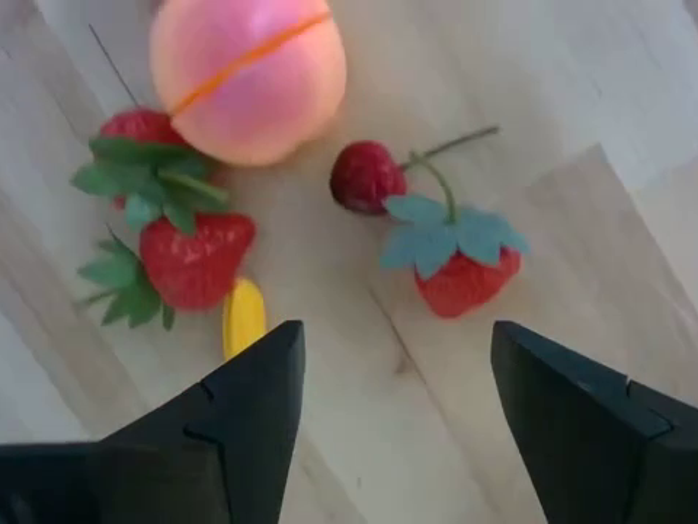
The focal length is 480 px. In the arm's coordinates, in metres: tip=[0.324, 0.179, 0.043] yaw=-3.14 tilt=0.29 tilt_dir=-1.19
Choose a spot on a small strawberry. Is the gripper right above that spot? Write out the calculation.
Small strawberry: at (460, 246)
Going straight down, the gripper lands at: (412, 300)
Error right in the image ~ 0.014 m
Error up in the image ~ 0.019 m
Image right, in the arm's axes = (cos(yaw), sin(yaw)) = (cos(-3.14), sin(-3.14)) = (-1.000, -0.002)
Image up, in the arm's axes = (-sin(yaw), cos(yaw)) = (0.002, -1.000)
Move = error right * image right + error up * image up = 0.014 * (-1.000, -0.002) + 0.019 * (0.002, -1.000) = (-0.014, -0.019) m
New position = tip + move = (0.324, 0.179) + (-0.014, -0.019) = (0.310, 0.160) m
Length of the move = sqrt((-0.014)**2 + (-0.019)**2) = 0.024 m
Lined up (within 0.02 m)? 0.024 >= 0.02, so no
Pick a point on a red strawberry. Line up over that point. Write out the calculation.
Red strawberry: at (191, 262)
Going straight down, the gripper lands at: (412, 300)
Error right in the image ~ -0.063 m
Error up in the image ~ 0.015 m
Image right, in the arm's axes = (cos(yaw), sin(yaw)) = (cos(-3.14), sin(-3.14)) = (-1.000, -0.002)
Image up, in the arm's axes = (-sin(yaw), cos(yaw)) = (0.002, -1.000)
Move = error right * image right + error up * image up = -0.063 * (-1.000, -0.002) + 0.015 * (0.002, -1.000) = (0.063, -0.015) m
New position = tip + move = (0.324, 0.179) + (0.063, -0.015) = (0.387, 0.164) m
Length of the move = sqrt(0.063**2 + (-0.015)**2) = 0.065 m
Lined up before the move (within 0.02 m)? 0.065 >= 0.02, so no
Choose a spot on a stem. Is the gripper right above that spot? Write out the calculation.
Stem: at (418, 159)
Going straight down, the gripper lands at: (412, 300)
Error right in the image ~ 0.001 m
Error up in the image ~ 0.047 m
Image right, in the arm's axes = (cos(yaw), sin(yaw)) = (cos(-3.14), sin(-3.14)) = (-1.000, -0.002)
Image up, in the arm's axes = (-sin(yaw), cos(yaw)) = (0.002, -1.000)
Move = error right * image right + error up * image up = 0.001 * (-1.000, -0.002) + 0.047 * (0.002, -1.000) = (-0.001, -0.047) m
New position = tip + move = (0.324, 0.179) + (-0.001, -0.047) = (0.323, 0.132) m
Length of the move = sqrt((-0.001)**2 + (-0.047)**2) = 0.047 m
Lined up (within 0.02 m)? 0.047 >= 0.02, so no
